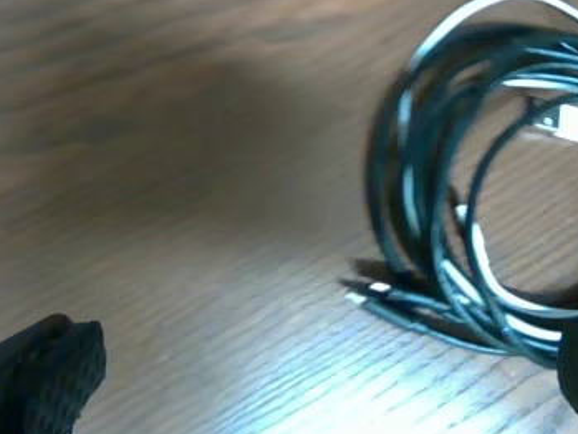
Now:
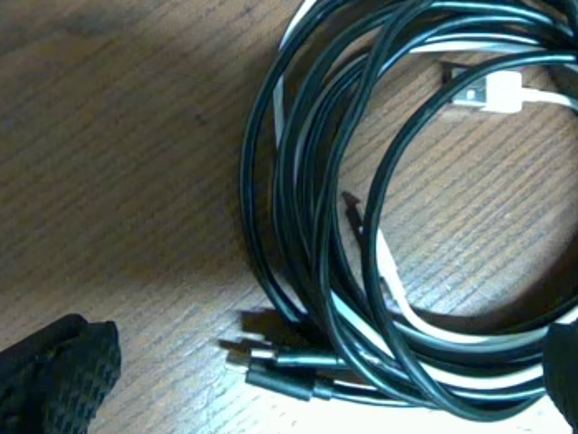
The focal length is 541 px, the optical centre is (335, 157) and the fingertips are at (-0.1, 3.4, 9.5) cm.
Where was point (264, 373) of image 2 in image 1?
[378, 304]
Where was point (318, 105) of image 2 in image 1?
[435, 113]
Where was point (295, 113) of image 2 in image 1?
[419, 117]
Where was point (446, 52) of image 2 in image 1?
[530, 87]
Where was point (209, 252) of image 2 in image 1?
[341, 213]
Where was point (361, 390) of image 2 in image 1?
[452, 330]
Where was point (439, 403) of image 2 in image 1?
[520, 350]
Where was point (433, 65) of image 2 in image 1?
[519, 96]
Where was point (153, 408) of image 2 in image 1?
[288, 321]
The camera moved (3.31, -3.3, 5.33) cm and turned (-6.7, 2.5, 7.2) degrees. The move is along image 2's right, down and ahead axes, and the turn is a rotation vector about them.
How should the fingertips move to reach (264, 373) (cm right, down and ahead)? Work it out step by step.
Match in image 1: (378, 304)
Lens distortion: small
With the camera's turn undone = (378, 304) rotated by (6.7, -2.5, -7.2) degrees = (367, 233)
Disparity in y = 233 - 373 = -140 px
Pixels from centre = 233 - 157 = 76 px
Depth = (focal length * move down - pixels from centre * move ahead) / disparity = (541 * (-3.3) - 76 * 5.33) / (-140) = (-1785.3 - 405.08) / (-140) = -2190.38 / (-140) = 15.6 cm
Right of the camera = (x - centre x) * depth / focal length = (264 - 335) * 15.6 / 541 = -2.0 cm
Down from the camera = (y - centre y) * depth / focal length = (373 - 157) * 15.6 / 541 = 6.2 cm
Offset = (right, down, depth) - fingertips = (-2.0, 6.2, 15.6) - (-0.1, 3.4, 9.5) = (-1.9, 2.8, 6.1) cm
Between the fingers? no
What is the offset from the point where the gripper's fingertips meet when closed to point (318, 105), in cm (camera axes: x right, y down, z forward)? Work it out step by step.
Match in image 1: (435, 113)
Lens distortion: small
With the camera's turn undone = (435, 113) rotated by (6.7, -2.5, -7.2) degrees = (402, 38)
Disparity in x = 402 - 318 = 84 px
Pixels from centre = 402 - 335 = 67 px
Depth = (focal length * move right - pixels from centre * move ahead) / disparity = (541 * 3.31 - 67 * 5.33) / 84 = (1790.71 - 357.11) / 84 = 1433.6 / 84 = 17.1 cm
Right of the camera = (x - centre x) * depth / focal length = (318 - 335) * 17.1 / 541 = -0.5 cm
Down from the camera = (y - centre y) * depth / focal length = (105 - 157) * 17.1 / 541 = -1.6 cm
Offset = (right, down, depth) - fingertips = (-0.5, -1.6, 17.1) - (-0.1, 3.4, 9.5) = (-0.4, -5.0, 7.6) cm
Between the fingers? no
